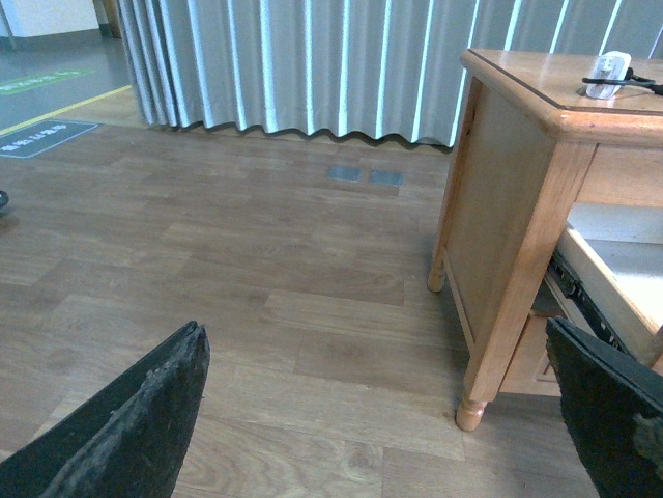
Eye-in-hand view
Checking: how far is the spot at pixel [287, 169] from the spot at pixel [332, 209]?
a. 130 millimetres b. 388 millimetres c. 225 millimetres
b.
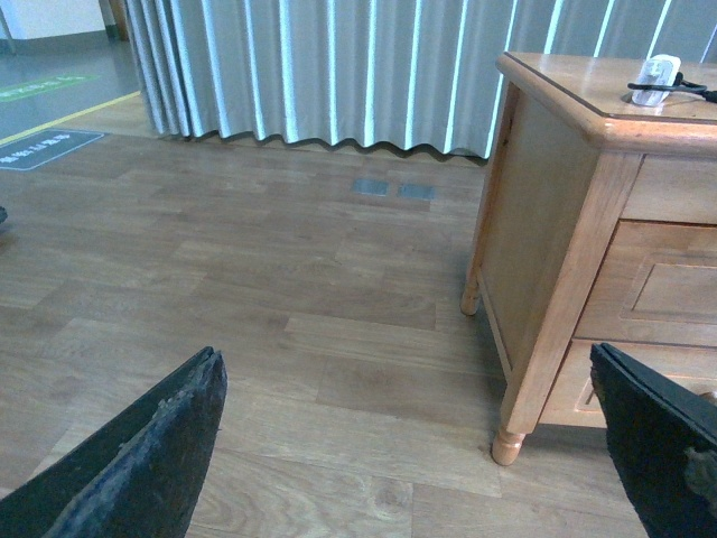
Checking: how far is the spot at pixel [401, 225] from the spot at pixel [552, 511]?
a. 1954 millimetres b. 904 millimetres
b.
